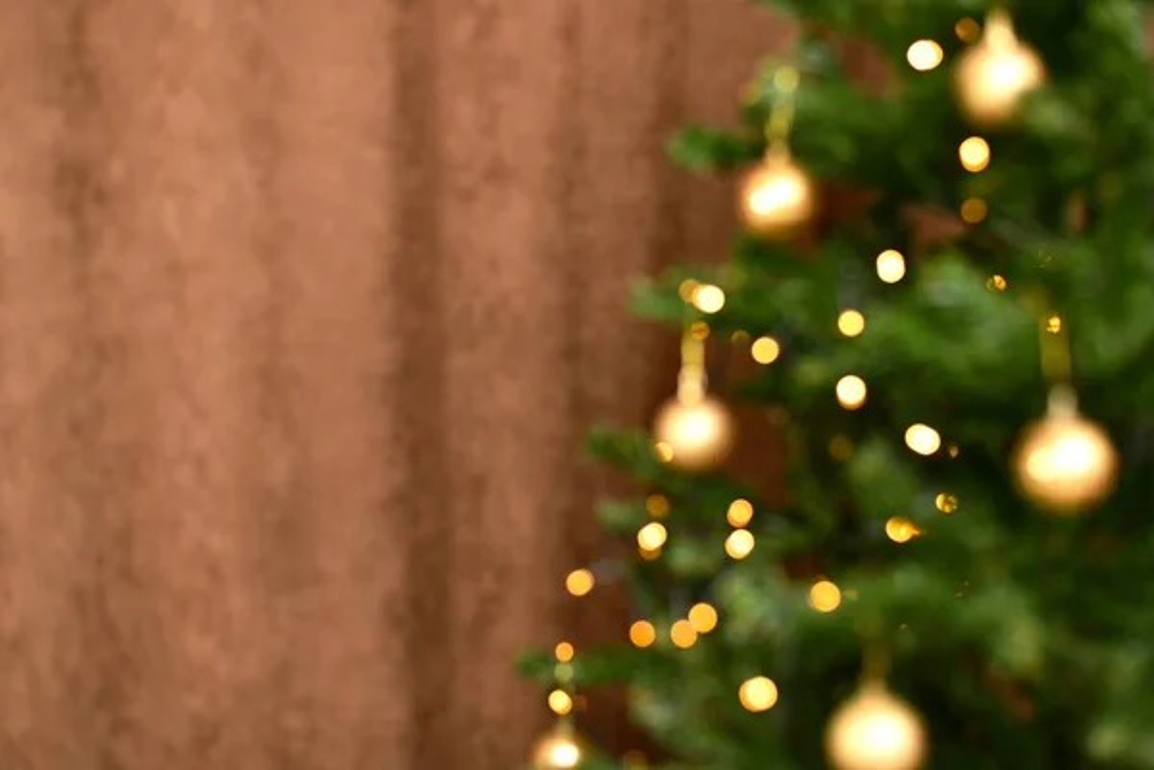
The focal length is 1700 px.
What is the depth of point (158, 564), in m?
1.412
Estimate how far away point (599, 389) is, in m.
1.492
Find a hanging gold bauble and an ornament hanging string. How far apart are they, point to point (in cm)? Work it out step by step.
Hanging gold bauble: at (1066, 459), depth ≈ 94.2 cm
Ornament hanging string: at (781, 112), depth ≈ 111.2 cm
Offset in the image plane ≈ 25.8 cm
Depth offset = 111.2 - 94.2 = 17.0 cm
Total distance = sqrt(offset in the image plane^2 + depth offset^2) = sqrt(25.8^2 + 17.0^2) = 30.9 cm
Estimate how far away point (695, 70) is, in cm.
147.6
